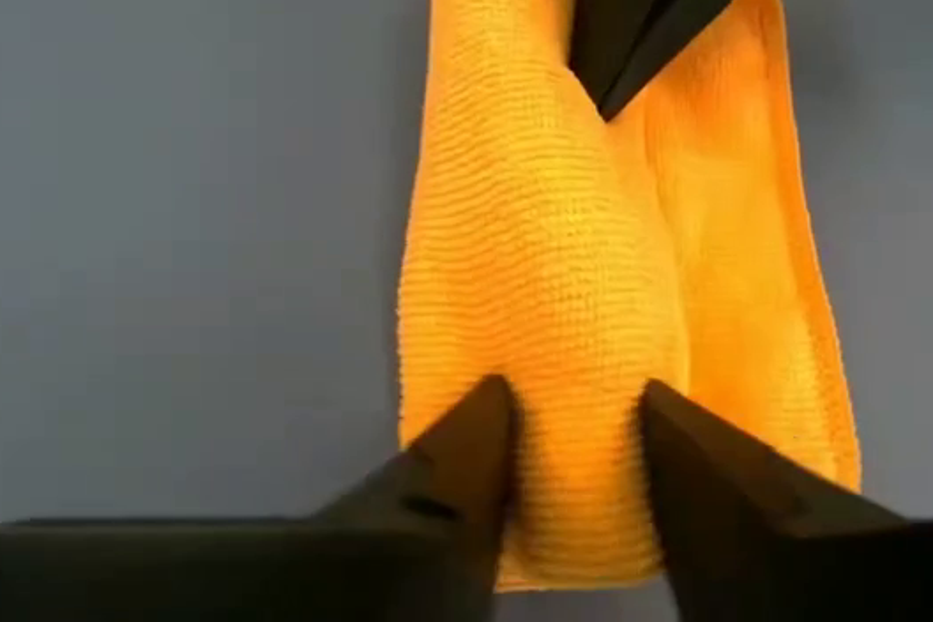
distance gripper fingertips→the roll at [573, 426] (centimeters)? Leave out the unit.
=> 1.7
